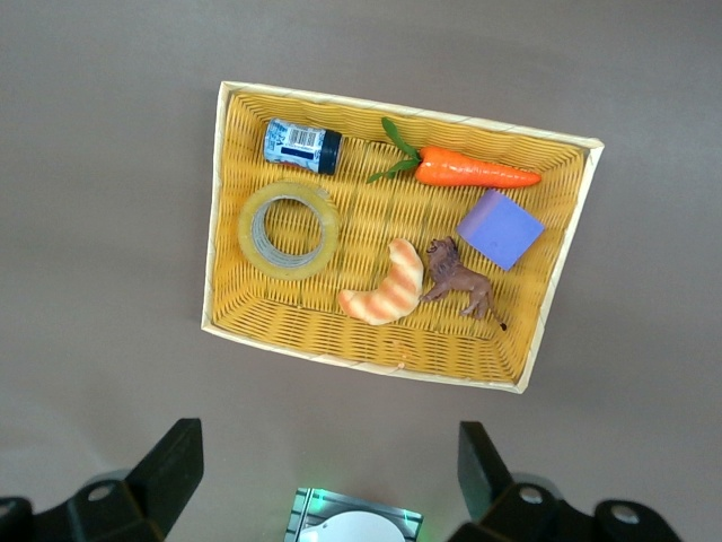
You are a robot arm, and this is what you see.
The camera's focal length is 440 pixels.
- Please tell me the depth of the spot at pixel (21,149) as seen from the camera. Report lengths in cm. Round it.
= 52
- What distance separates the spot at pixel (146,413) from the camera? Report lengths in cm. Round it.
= 62
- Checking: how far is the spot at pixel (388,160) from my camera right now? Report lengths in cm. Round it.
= 50
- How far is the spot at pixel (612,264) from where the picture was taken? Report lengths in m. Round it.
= 0.53
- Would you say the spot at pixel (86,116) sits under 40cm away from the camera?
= No
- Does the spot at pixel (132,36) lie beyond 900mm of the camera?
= No
